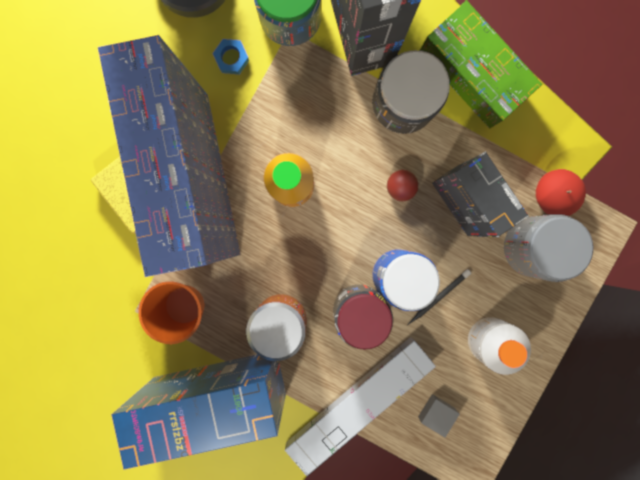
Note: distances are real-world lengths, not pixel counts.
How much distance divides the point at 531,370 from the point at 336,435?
10.35 inches

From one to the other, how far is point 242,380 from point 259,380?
30 mm

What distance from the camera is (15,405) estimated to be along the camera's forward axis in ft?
3.232

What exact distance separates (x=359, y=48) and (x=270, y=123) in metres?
0.189

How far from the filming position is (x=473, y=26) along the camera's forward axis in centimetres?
90.7

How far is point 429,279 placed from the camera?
832 mm

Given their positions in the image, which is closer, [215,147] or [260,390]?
[260,390]

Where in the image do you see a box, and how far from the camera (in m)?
[480,65], 0.907 m

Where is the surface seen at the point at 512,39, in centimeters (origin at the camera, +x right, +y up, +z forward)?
(44.6, 46.5, 178.8)

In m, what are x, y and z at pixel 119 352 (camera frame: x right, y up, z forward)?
(-0.256, -0.144, 0.985)

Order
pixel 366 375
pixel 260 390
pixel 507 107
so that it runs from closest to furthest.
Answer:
pixel 260 390 → pixel 507 107 → pixel 366 375

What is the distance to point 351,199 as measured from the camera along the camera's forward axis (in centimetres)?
98.3

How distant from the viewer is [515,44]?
1788 mm

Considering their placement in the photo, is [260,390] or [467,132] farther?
[467,132]

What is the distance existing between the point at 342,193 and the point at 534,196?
0.803ft

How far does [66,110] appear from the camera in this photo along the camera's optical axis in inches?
38.65

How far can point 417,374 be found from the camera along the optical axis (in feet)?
3.109

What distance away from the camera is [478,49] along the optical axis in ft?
2.976
